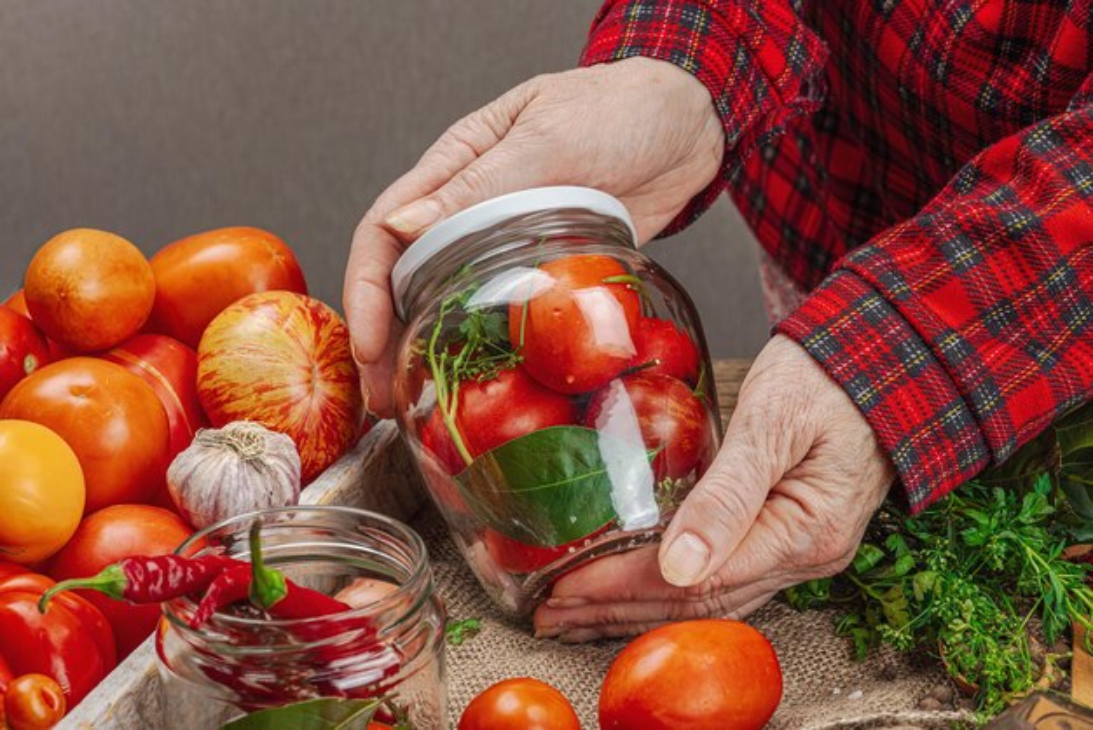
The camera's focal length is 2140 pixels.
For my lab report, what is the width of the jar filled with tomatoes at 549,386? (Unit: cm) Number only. 10.5
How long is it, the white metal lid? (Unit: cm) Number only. 7.6
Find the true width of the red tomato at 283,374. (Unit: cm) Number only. 5.8
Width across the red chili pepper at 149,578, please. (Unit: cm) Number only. 1.2
